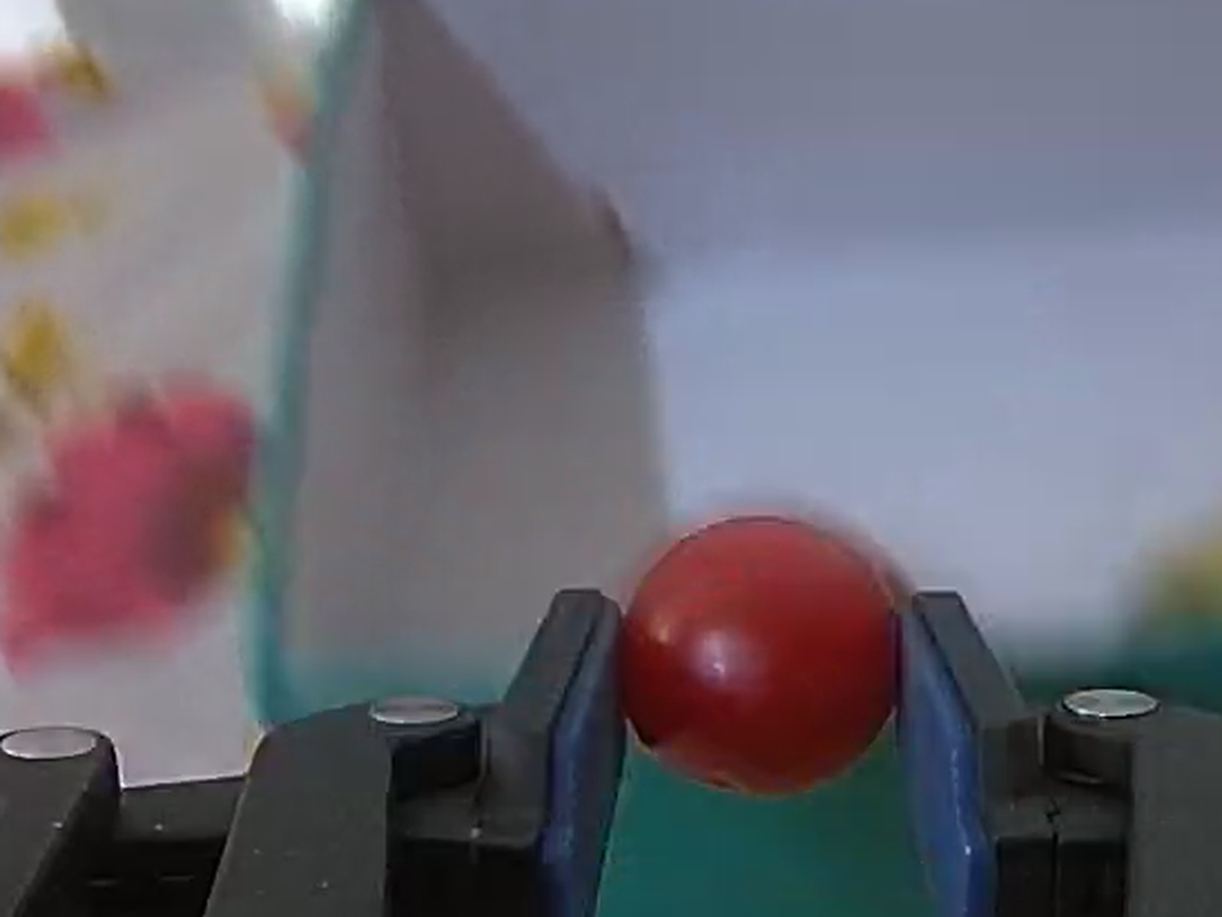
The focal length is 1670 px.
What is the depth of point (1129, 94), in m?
0.407
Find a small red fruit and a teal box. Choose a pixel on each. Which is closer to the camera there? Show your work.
Small red fruit: at (761, 625), depth ≈ 13.6 cm
Teal box: at (1009, 233), depth ≈ 43.1 cm
Compare the depths: 13.6 < 43.1
Closer: small red fruit
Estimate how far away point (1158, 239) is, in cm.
43.2
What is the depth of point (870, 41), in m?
0.391
